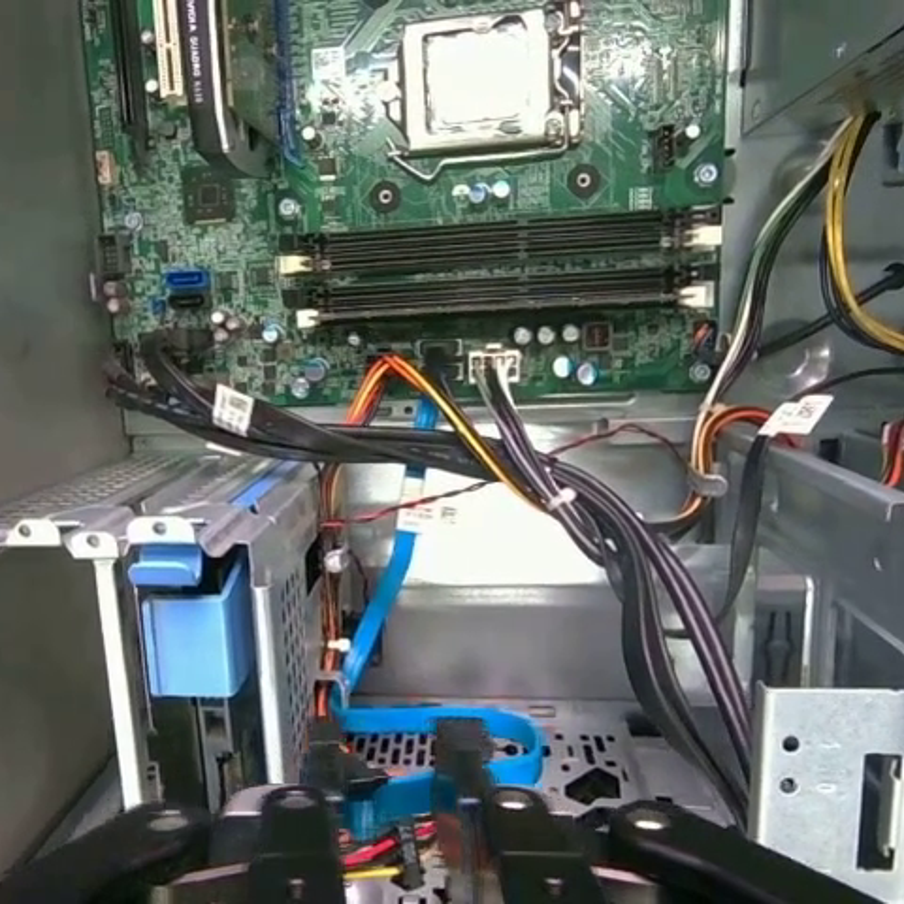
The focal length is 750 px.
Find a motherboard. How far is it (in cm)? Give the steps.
Position in the image: (449, 183)
Edge pixels: (102, 202), (722, 202)
Apparent size = 722 - 102 = 620 px
Real size ~ 24.3 cm
Depth = focal length * real size / apparent size = 750 * 24.3 / 620 = 29.4 cm
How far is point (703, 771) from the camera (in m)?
0.202
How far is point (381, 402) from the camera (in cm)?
29.3
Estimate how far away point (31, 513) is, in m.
0.216
